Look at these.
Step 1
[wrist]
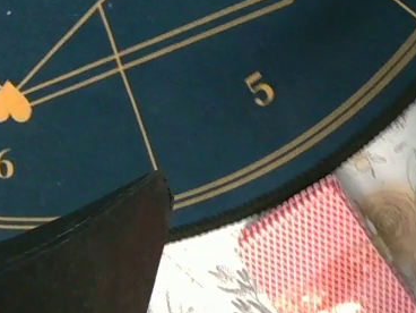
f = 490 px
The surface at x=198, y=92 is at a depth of 0.266 meters.
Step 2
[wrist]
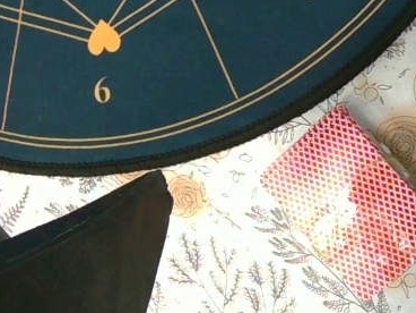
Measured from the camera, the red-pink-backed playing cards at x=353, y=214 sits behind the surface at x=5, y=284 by 0.186 meters.
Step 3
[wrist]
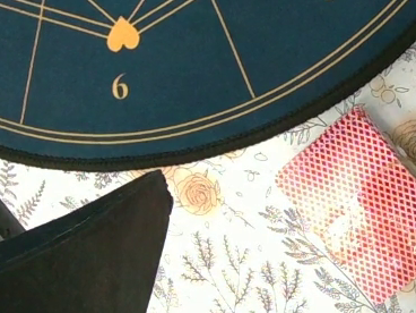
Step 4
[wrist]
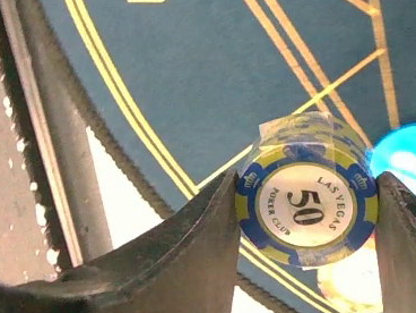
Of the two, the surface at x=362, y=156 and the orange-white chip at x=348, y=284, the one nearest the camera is the surface at x=362, y=156.
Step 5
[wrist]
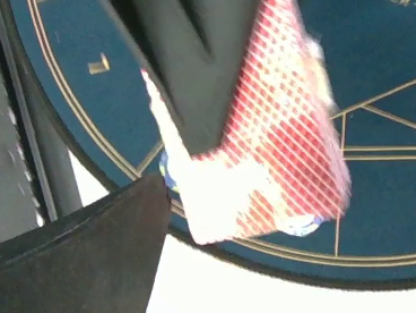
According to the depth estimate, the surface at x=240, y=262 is 0.387 meters from the camera.
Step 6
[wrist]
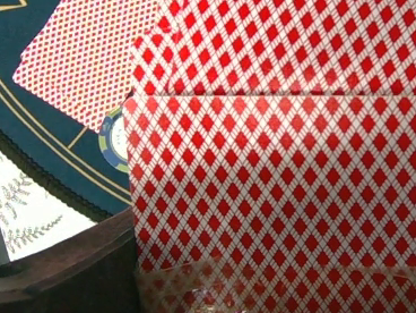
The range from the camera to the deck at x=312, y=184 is 0.085 meters.
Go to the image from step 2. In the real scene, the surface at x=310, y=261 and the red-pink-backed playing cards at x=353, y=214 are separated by 0.050 meters, point to point.
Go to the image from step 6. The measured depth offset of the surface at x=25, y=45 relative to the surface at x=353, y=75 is 0.230 meters.
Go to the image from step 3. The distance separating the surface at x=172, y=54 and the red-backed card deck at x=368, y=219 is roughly 0.159 meters.
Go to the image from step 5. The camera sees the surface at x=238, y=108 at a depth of 0.174 meters.
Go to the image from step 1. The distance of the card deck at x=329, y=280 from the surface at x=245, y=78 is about 0.115 meters.
